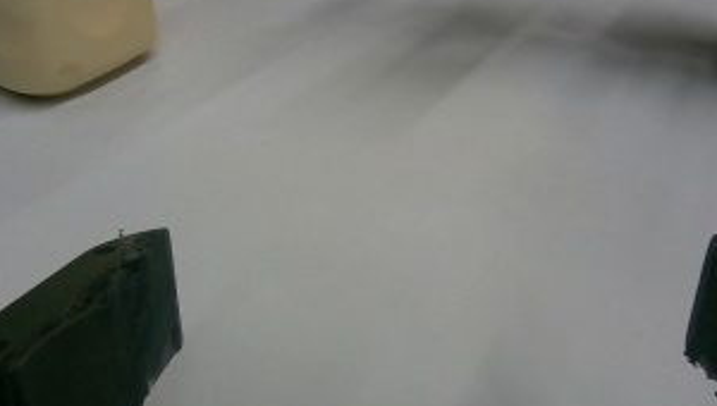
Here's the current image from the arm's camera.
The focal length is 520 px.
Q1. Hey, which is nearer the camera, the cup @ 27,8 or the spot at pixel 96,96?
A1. The cup @ 27,8

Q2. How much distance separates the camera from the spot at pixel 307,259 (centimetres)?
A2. 19.0cm

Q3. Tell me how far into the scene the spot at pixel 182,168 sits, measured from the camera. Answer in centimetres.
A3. 22.1cm

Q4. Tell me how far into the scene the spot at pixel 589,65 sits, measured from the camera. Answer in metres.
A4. 0.330m

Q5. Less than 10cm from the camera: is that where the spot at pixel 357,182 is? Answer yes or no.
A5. No

